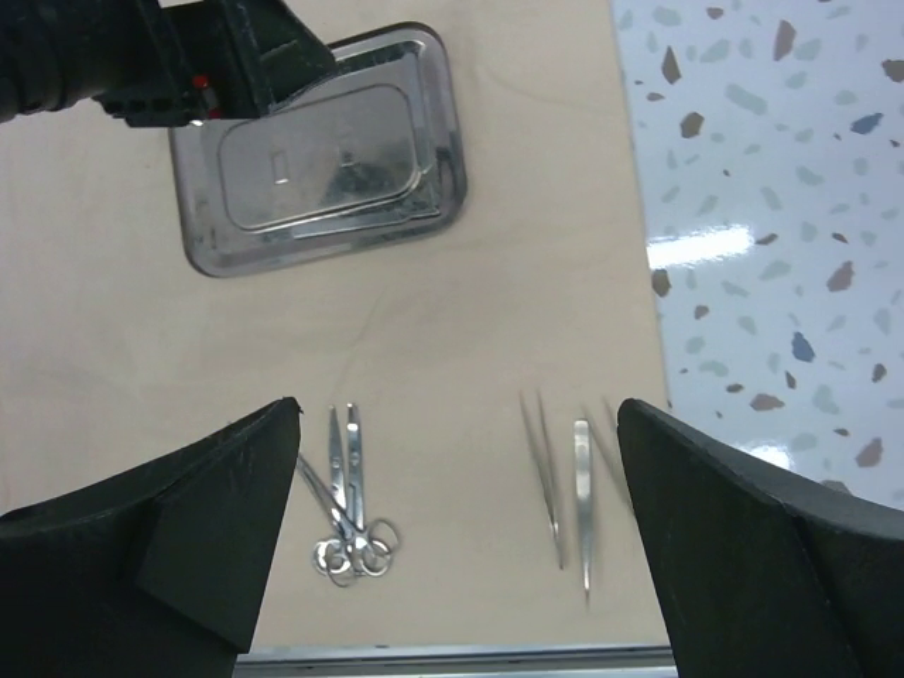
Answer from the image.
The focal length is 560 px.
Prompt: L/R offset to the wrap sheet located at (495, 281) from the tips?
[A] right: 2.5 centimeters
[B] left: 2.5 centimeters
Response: A

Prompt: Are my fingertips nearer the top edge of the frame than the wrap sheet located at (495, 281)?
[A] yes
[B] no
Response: B

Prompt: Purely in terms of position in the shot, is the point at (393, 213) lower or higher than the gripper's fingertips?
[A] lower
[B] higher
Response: B

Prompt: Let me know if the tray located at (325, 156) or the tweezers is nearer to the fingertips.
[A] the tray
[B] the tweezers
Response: B

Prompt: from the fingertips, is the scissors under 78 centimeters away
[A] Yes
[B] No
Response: A

